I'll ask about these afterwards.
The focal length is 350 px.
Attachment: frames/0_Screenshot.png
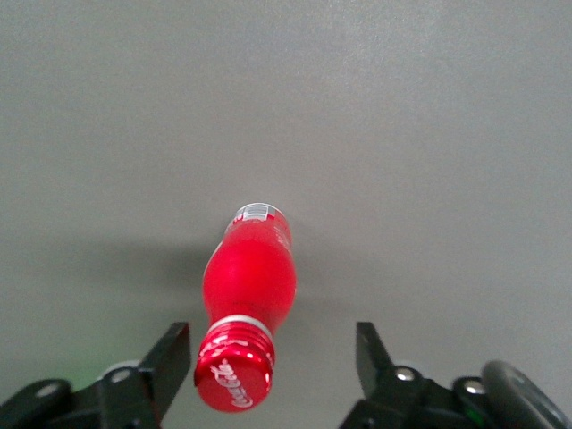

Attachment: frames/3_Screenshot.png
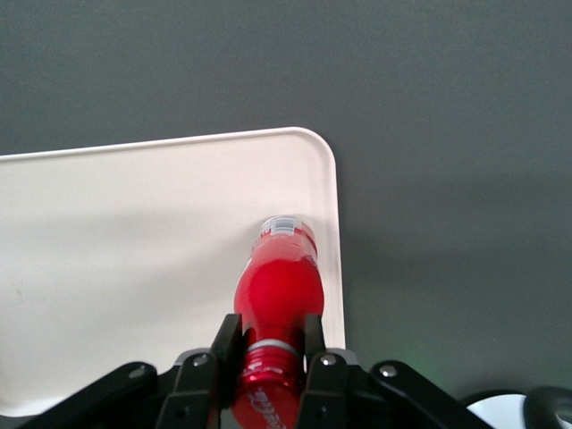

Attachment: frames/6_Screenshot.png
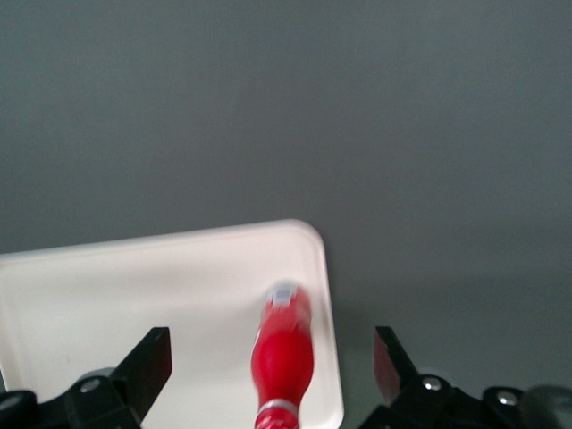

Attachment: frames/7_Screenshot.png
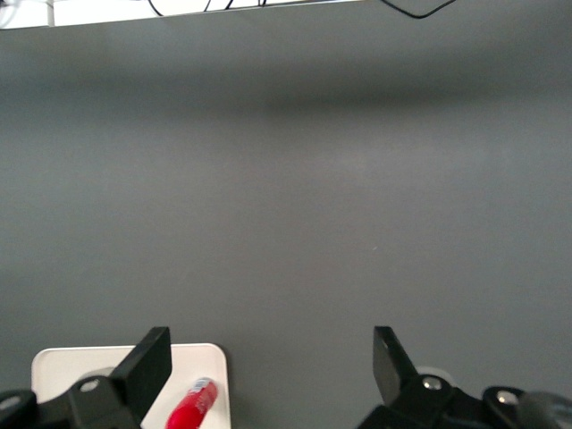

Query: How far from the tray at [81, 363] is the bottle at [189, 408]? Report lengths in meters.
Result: 0.270
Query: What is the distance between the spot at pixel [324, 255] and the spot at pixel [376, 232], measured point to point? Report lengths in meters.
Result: 0.102
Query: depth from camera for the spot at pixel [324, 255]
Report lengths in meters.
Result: 0.626
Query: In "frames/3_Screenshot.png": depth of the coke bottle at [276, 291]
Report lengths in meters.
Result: 0.162
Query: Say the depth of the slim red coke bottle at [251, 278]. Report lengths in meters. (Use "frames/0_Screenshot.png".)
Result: 0.155
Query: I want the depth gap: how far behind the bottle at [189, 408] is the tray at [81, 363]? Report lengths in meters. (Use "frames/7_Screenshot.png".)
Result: 0.118
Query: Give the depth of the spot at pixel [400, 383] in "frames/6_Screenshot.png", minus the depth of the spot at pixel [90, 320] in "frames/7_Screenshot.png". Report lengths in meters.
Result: -0.552
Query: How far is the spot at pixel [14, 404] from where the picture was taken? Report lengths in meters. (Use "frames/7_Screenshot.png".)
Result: 0.093
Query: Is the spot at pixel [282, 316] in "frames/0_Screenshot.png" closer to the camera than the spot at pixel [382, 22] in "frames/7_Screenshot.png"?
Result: yep
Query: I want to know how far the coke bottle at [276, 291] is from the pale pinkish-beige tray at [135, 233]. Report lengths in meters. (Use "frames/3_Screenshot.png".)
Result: 0.202
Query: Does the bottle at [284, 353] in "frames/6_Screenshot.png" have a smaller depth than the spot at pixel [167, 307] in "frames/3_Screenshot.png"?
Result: yep
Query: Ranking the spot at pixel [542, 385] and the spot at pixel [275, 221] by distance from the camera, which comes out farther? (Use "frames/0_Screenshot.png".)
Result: spot at pixel [542, 385]
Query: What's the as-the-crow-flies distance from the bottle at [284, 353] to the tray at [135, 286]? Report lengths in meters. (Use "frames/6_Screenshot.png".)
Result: 0.210
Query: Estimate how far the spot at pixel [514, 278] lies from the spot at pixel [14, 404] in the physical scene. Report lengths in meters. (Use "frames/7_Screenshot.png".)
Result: 0.699
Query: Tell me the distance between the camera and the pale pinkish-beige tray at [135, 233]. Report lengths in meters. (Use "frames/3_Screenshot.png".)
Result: 0.312
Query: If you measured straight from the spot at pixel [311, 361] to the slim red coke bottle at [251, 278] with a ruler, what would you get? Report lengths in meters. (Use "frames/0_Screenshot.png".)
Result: 0.207
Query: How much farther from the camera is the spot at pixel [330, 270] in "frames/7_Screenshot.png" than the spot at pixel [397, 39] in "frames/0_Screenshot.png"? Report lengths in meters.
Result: 0.359
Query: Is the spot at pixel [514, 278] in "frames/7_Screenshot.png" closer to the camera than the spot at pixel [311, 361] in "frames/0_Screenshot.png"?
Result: nope
